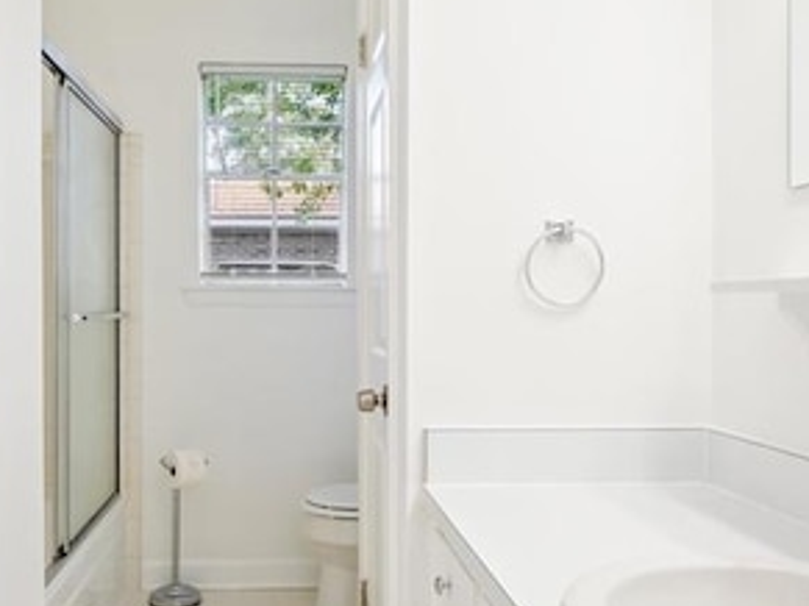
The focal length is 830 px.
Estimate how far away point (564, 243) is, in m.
1.527
